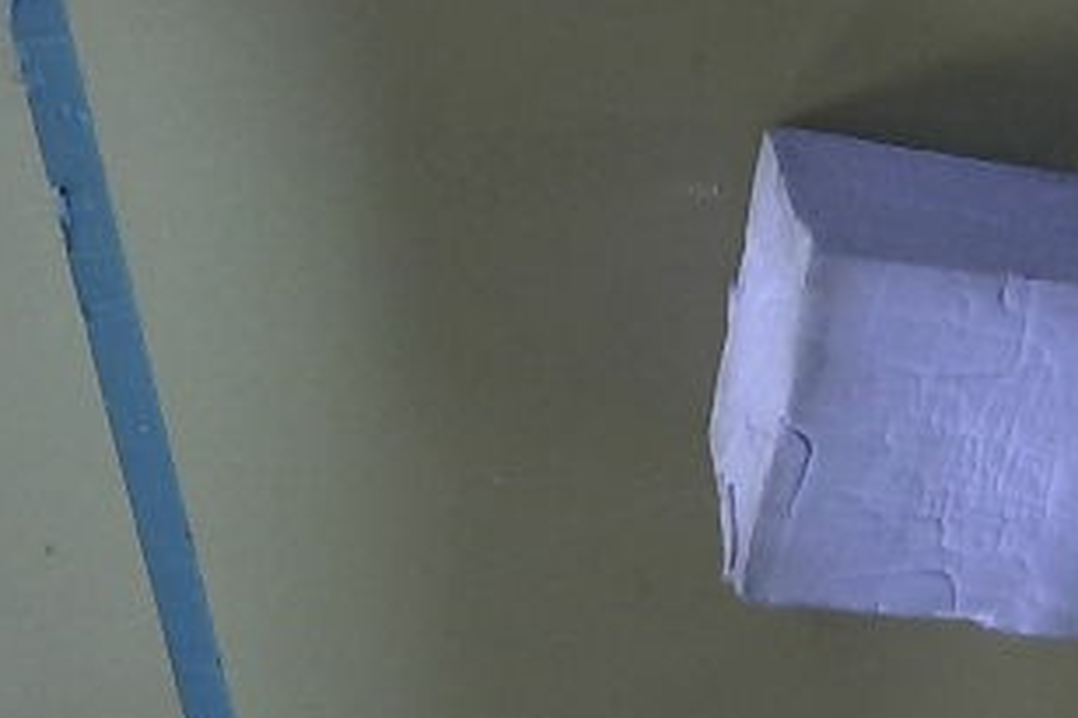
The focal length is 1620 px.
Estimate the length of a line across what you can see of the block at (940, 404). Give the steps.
True size ~ 8.0 cm
Endpoints: (906, 614), (981, 161)
Size in the image = sqrt((981 - 906)**2 + (614 - 161)**2) = 459 px
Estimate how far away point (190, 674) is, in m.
0.328
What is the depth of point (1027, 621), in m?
0.259
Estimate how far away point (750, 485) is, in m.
0.260
